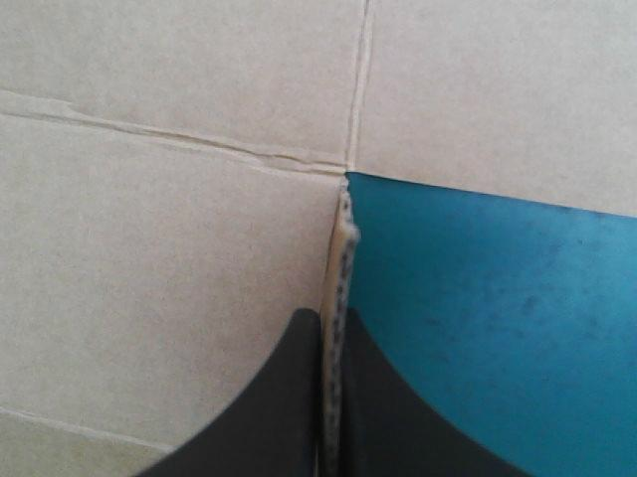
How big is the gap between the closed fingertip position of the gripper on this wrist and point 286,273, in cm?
3.8

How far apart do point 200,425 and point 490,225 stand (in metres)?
0.120

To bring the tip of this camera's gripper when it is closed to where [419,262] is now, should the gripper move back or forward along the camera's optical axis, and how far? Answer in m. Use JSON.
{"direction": "forward", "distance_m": 0.025}

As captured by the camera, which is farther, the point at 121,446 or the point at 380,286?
the point at 121,446

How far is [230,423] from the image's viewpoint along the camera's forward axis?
0.238 ft

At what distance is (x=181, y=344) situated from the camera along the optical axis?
0.168 metres

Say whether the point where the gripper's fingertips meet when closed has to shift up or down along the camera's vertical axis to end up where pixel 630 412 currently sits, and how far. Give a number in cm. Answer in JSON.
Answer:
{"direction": "down", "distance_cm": 2.7}

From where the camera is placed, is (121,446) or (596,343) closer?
(596,343)

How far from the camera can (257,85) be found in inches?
5.62

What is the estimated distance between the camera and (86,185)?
15.9 centimetres

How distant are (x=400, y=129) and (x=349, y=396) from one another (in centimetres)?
8.1

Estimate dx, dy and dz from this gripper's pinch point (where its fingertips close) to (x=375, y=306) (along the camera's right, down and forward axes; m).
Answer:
(0.017, -0.004, 0.031)

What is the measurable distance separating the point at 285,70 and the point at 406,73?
3.4cm

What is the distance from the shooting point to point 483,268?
145mm

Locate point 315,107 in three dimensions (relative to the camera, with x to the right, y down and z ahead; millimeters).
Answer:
(-1, -31, 141)

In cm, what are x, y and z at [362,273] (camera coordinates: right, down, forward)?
(1.4, 1.8, 15.1)

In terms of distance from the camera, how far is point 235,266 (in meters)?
0.158

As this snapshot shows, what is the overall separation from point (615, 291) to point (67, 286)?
0.566 ft

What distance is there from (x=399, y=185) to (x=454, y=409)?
0.075 metres

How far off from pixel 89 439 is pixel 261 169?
124 millimetres

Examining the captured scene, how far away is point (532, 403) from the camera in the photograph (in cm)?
15.2

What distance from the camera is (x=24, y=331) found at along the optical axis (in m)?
0.177

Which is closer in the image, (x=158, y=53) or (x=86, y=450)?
(x=158, y=53)

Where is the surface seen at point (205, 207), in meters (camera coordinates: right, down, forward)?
(-0.035, -0.003, 0.155)

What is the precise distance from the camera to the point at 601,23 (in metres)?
0.125
